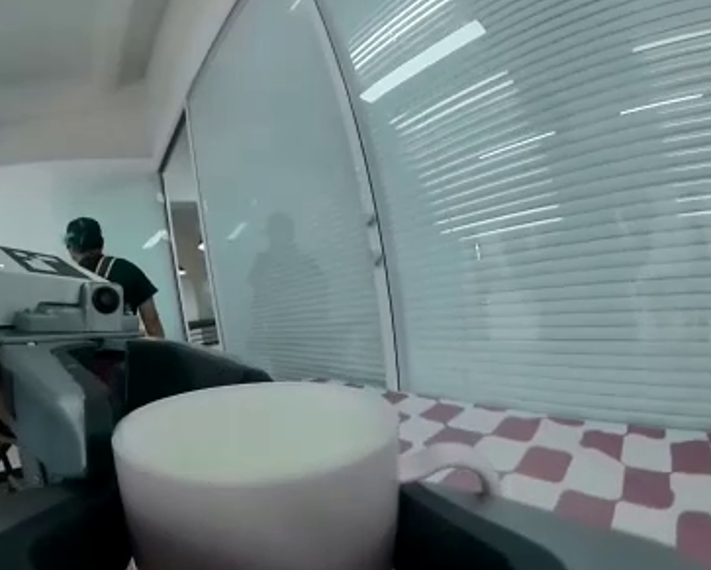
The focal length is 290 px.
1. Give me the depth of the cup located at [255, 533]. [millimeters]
Maybe 49mm.
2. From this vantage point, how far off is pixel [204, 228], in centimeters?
Somewhere near 150.0cm.
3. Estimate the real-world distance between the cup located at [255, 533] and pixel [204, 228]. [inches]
About 66.8in apart.
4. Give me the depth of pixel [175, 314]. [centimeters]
Pixel [175, 314] sits about 213.7cm away.
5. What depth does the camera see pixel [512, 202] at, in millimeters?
About 543mm from the camera.
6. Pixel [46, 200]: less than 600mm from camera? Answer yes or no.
No.
